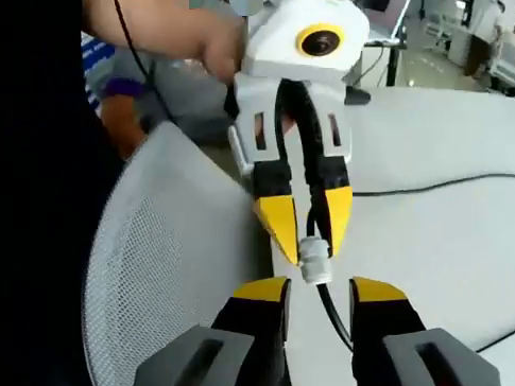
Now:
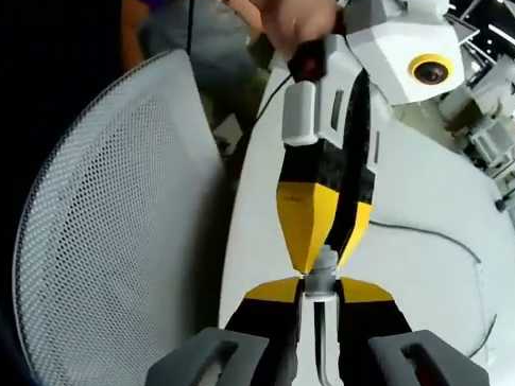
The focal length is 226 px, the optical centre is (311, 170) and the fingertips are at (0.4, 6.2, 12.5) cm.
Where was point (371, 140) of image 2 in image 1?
[323, 129]
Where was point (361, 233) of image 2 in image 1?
[346, 217]
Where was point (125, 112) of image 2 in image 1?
[140, 194]
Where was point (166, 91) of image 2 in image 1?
[168, 160]
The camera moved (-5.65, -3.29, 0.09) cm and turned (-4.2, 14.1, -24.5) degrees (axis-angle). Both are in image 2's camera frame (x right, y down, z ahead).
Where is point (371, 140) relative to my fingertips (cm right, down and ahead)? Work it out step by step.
Same point in image 1: (323, 129)
Lens distortion: small
Corrected for the turn = (323, 129) rotated by (4.2, -14.1, 24.5) degrees = (288, 109)
Disparity in x = 288 − 371 = -83 px
Pixels from centre = 288 − 311 = -23 px
Depth = (focal length × move right − pixels from centre × move ahead) ÷ disparity = (226 × (-5.65) − (-23) × 0.09) ÷ (-83) = (-1276.9 − (-2.07)) ÷ (-83) = -1274.83 ÷ (-83) = 15.4 cm
Right of the camera = (x − centre x) × depth ÷ focal length = (371 − 311) × 15.4 ÷ 226 = 4.1 cm
Down from the camera = (y − centre y) × depth ÷ focal length = (140 − 170) × 15.4 ÷ 226 = -2.0 cm
Offset = (right, down, depth) − fingertips = (4.1, -2.0, 15.4) − (0.4, 6.2, 12.5) = (3.7, -8.2, 2.9) cm
Between the fingers? no
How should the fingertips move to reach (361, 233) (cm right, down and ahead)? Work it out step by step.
Same point in image 1: (346, 217)
Lens distortion: small
Corrected for the turn = (346, 217) rotated by (4.2, -14.1, 24.5) degrees = (273, 199)
Disparity in x = 273 − 361 = -88 px
Pixels from centre = 273 − 311 = -38 px
Depth = (focal length × move right − pixels from centre × move ahead) ÷ disparity = (226 × (-5.65) − (-38) × 0.09) ÷ (-88) = (-1276.9 − (-3.42)) ÷ (-88) = -1273.48 ÷ (-88) = 14.5 cm
Right of the camera ≈ 3.4 cm
Down from the camera ≈ 4.3 cm
Offset = (right, down, depth) − fingertips = (3.4, 4.3, 14.5) − (0.4, 6.2, 12.5) = (3.0, -1.9, 2.0) cm
Between the fingers? no
